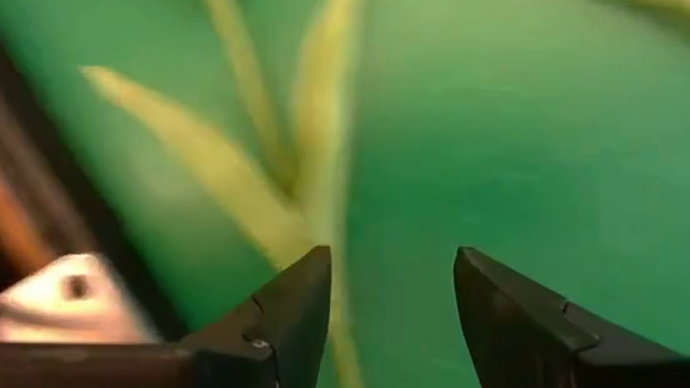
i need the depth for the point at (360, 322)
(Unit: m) 0.145 m, roughly.
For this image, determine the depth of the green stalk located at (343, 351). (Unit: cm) It's roughly 14.8 cm from the lens.
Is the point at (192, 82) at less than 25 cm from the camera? Yep
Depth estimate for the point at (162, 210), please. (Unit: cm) The point at (162, 210) sits about 14.4 cm away.
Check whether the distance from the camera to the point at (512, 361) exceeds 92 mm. Nope
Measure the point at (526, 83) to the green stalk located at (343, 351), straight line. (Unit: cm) Just about 10.9 cm.
